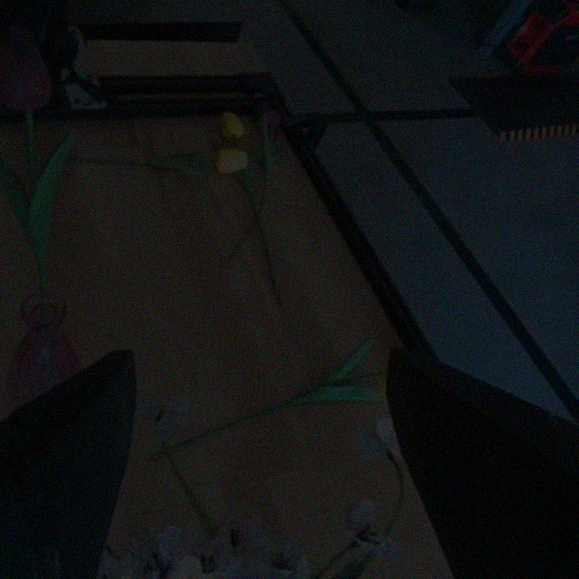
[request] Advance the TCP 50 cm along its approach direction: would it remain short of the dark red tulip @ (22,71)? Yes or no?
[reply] No
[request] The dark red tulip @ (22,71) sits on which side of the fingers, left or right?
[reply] Left
